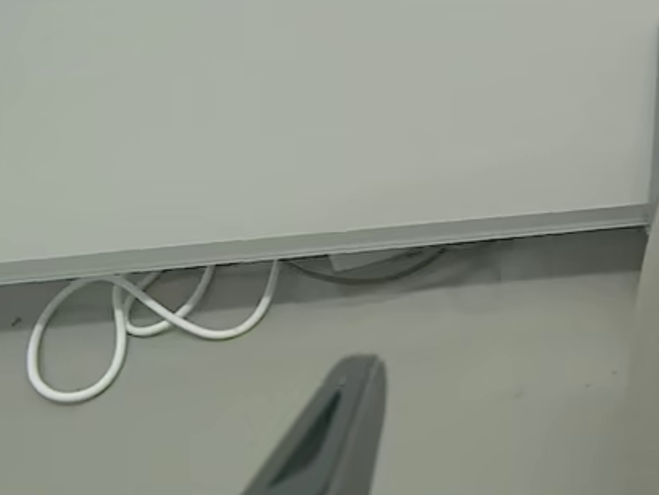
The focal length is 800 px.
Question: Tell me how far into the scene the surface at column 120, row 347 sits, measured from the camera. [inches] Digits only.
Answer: 27.4

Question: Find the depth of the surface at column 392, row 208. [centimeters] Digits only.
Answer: 62.5

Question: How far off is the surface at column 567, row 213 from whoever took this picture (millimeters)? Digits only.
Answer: 611

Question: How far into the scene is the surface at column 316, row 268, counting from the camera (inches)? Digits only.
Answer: 29.2

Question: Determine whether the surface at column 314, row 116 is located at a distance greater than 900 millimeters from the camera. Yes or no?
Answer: No

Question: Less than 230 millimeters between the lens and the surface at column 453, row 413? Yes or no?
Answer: No

